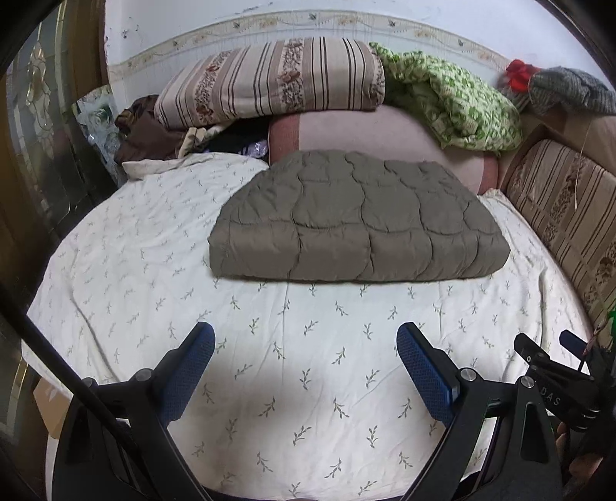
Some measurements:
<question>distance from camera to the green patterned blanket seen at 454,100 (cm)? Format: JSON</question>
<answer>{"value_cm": 43.7}</answer>
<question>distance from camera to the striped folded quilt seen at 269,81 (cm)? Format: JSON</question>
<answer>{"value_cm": 53.5}</answer>
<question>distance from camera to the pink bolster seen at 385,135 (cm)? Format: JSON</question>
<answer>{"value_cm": 60.6}</answer>
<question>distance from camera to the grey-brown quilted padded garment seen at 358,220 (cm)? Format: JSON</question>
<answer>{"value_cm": 31.8}</answer>
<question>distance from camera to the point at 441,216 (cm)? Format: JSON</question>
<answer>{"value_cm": 33.2}</answer>
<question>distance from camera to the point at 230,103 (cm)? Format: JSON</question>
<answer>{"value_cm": 57.4}</answer>
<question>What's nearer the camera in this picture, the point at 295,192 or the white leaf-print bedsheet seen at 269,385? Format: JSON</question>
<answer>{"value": "white leaf-print bedsheet seen at 269,385"}</answer>
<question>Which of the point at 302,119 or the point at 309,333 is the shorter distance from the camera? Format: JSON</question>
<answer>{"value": "point at 309,333"}</answer>
